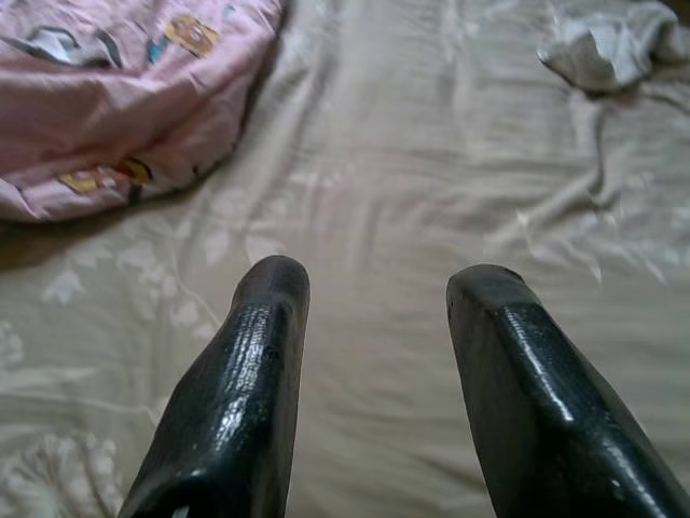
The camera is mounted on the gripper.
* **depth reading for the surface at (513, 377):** 65 millimetres
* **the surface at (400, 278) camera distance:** 374 millimetres
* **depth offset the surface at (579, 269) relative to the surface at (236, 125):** -61 millimetres
